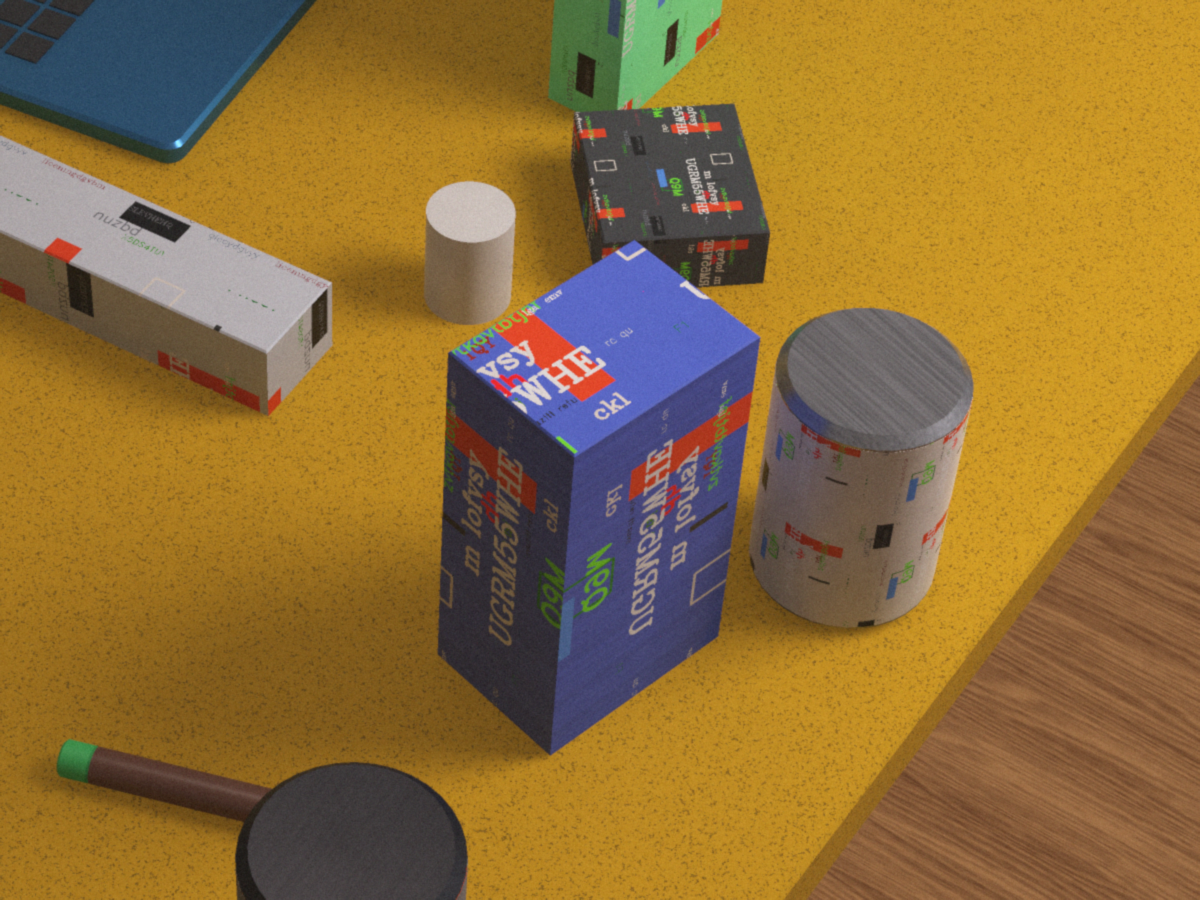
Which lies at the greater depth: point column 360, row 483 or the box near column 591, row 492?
Point column 360, row 483.

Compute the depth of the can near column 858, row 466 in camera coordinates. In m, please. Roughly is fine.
1.1 meters.

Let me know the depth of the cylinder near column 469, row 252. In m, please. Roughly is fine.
1.2 meters.

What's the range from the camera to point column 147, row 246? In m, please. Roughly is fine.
1.2 meters.

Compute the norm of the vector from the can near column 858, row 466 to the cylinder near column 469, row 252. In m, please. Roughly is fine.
0.2 meters.

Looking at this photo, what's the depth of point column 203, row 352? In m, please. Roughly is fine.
1.2 meters.

